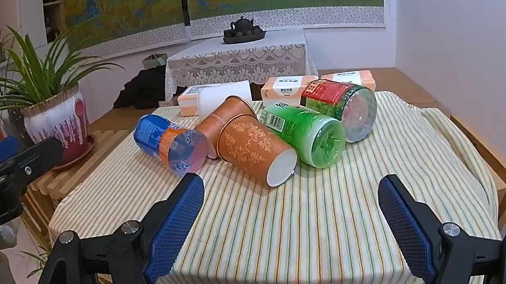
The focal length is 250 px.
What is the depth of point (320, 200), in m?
0.262
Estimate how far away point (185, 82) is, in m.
1.200
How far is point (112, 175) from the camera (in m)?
0.312
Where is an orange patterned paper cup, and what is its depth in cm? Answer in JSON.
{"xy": [254, 151], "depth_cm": 27.6}
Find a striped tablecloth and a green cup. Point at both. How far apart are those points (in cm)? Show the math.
Striped tablecloth: pixel (330, 224), depth: about 22.9 cm
Green cup: pixel (309, 135), depth: about 29.3 cm
Gap across the image: about 8.6 cm
Depth gap = 29.3 - 22.9 = 6.4 cm
Straight-line distance = sqrt(gap across the image^2 + depth gap^2) = sqrt(8.6^2 + 6.4^2) = 10.7 cm
